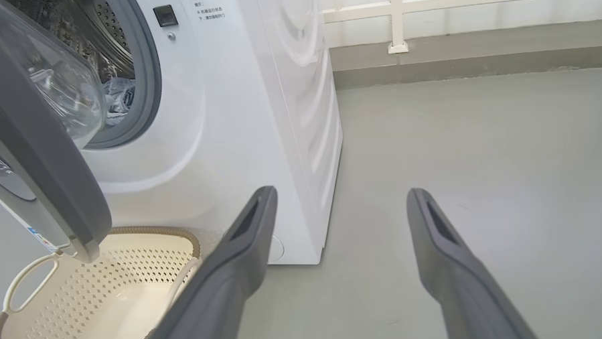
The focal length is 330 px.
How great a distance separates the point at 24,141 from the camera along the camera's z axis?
0.224 meters

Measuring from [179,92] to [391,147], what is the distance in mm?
522

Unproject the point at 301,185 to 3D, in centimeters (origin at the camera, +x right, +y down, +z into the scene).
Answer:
(0.2, 2.3, 47.9)

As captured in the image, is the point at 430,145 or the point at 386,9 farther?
the point at 386,9

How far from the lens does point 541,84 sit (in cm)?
82.3

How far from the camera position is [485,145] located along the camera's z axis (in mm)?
698

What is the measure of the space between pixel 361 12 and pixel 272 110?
2.447 feet

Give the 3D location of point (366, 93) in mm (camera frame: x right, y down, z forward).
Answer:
(209, -240, 1009)

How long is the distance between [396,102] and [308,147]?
510 millimetres

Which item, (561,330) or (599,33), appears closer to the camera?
(561,330)

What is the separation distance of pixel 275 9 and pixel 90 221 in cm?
29.3

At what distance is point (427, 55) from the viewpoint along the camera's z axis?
0.964 metres

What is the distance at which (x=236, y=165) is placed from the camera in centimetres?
44.0

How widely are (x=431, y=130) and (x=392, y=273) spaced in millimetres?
413

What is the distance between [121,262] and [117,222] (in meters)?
0.085

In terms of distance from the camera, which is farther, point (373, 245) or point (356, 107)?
point (356, 107)

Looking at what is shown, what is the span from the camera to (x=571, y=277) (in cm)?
43.6

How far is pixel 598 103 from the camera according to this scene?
708mm

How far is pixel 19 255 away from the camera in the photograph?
2.594 feet

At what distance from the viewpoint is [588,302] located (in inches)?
15.92

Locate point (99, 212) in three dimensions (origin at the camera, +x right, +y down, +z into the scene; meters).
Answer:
(-0.164, 0.035, 0.284)

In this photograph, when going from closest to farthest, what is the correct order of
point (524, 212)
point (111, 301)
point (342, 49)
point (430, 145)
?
point (524, 212) → point (111, 301) → point (430, 145) → point (342, 49)

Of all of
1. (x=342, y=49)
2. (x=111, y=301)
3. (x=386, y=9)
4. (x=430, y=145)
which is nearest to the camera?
(x=111, y=301)
